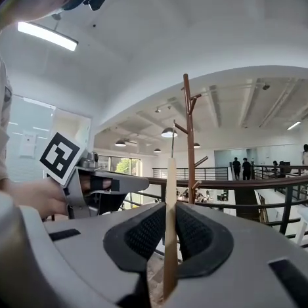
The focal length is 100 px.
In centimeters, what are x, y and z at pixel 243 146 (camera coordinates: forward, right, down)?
(405.3, 484.3, -44.5)

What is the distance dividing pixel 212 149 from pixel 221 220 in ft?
20.62

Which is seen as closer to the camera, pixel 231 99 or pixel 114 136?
pixel 231 99

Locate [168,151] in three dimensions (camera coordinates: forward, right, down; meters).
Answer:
(6.932, 1.010, -0.139)

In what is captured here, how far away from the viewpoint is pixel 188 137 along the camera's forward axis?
0.48 metres

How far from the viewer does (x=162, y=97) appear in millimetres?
1388

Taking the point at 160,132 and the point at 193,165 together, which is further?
the point at 160,132

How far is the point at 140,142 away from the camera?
6772 mm

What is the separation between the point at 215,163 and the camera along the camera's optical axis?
5289 mm

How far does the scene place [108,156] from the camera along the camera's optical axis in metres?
6.05

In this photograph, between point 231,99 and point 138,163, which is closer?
point 231,99

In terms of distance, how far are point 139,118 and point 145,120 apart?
0.30 meters

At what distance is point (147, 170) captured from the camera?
7.81 meters

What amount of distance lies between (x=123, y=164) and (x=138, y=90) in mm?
5818

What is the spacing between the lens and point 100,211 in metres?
0.17

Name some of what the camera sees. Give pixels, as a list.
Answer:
- pale wooden clothes hanger (170, 204)

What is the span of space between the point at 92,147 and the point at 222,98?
14.690 feet

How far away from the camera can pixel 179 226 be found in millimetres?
90
